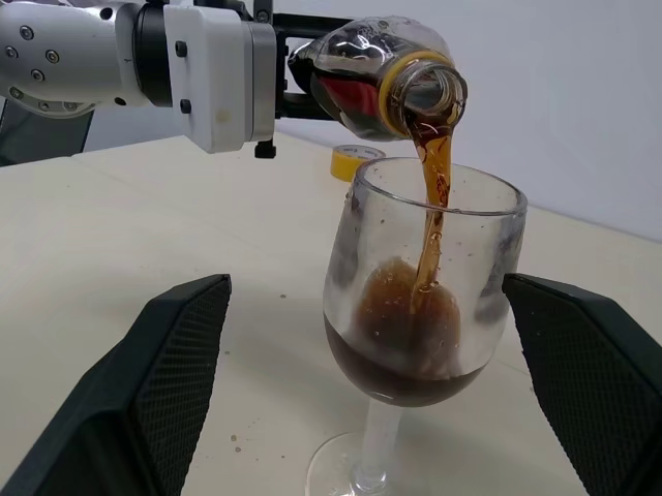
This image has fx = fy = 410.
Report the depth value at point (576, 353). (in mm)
approx. 74 millimeters
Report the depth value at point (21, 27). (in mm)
approx. 175 millimeters
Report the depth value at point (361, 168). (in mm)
approx. 146 millimeters
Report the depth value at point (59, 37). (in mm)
approx. 177 millimeters
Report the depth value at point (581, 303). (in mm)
approx. 75 millimeters
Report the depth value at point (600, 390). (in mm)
approx. 67 millimeters
